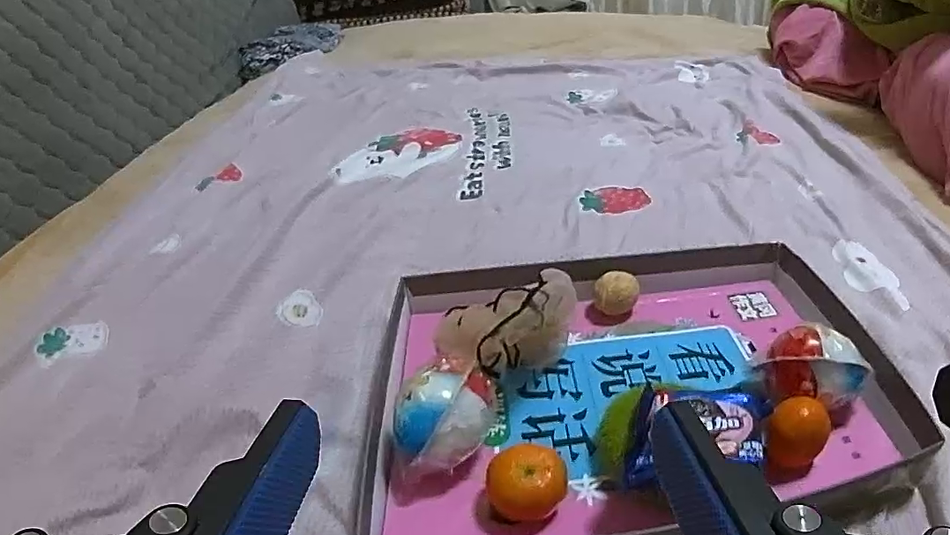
If this photo were rotated a quarter turn anticlockwise, which part would the blue snack wrapper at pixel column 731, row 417 end up in, top or bottom?
[1] top [2] bottom
[1]
A horizontal scan of the image sees the blue snack wrapper before the tan plush toy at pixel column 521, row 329. At which edge, left or right, does the scan finish?
[1] left [2] right
[1]
If you slide a card upward over the picture from the bottom, which of the blue snack wrapper or the tan plush toy disappears sooner?
[1] the blue snack wrapper [2] the tan plush toy
[1]
